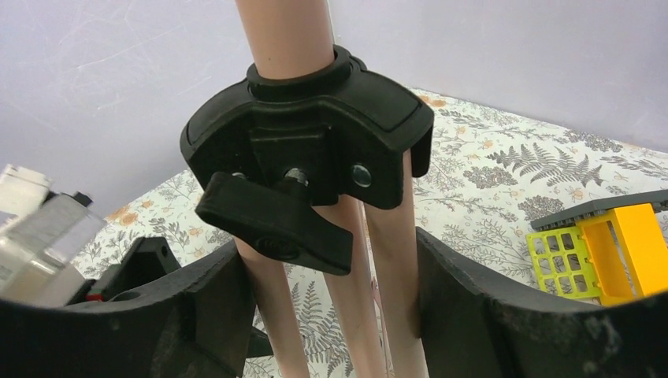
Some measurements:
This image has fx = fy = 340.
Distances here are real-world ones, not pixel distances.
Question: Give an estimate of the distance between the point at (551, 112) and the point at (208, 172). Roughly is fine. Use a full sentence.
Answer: Between the point at (551, 112) and the point at (208, 172), the distance is 65 centimetres.

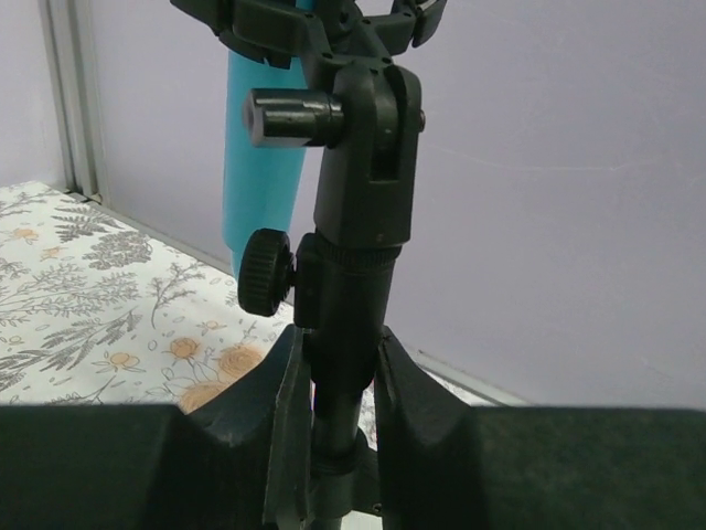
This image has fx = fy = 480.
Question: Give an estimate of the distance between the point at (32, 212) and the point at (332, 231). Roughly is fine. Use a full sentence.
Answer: Between the point at (32, 212) and the point at (332, 231), the distance is 44 centimetres.

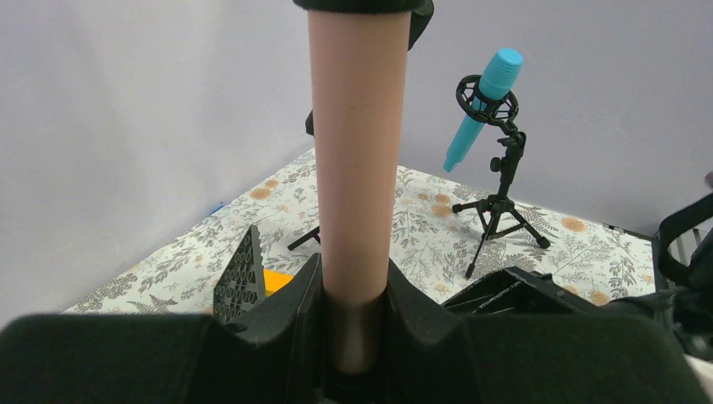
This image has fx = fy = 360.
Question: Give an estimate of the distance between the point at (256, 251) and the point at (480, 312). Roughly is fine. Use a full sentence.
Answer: Between the point at (256, 251) and the point at (480, 312), the distance is 29 centimetres.

